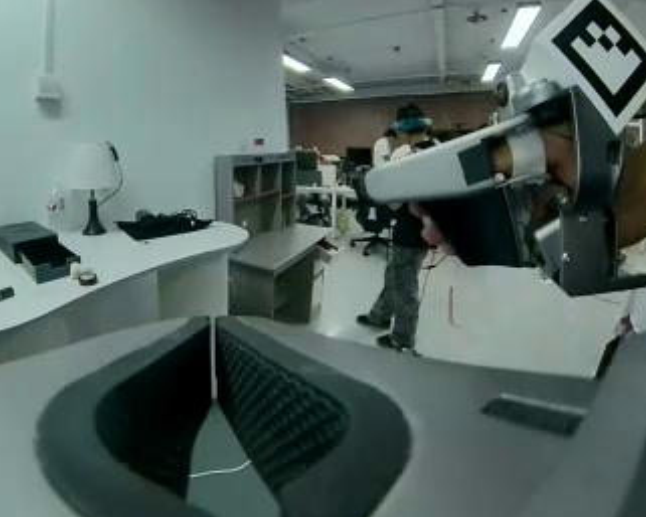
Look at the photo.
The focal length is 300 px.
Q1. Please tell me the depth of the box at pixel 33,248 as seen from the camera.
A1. 0.63 m

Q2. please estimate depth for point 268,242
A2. 2.09 m

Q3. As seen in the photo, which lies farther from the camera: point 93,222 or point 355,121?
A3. point 355,121

